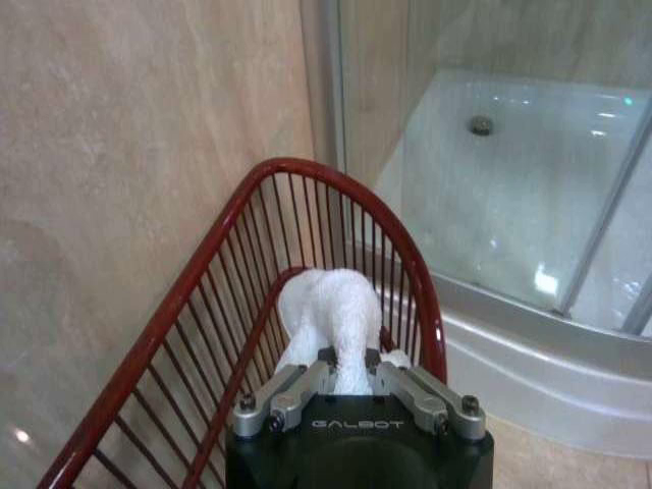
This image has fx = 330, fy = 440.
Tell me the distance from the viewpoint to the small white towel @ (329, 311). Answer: Roughly 0.207 m.
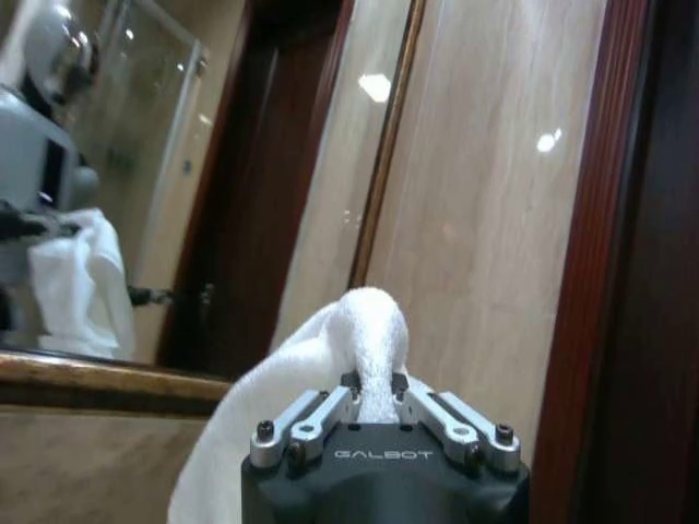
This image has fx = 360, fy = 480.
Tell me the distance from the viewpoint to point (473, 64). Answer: Roughly 0.847 m.
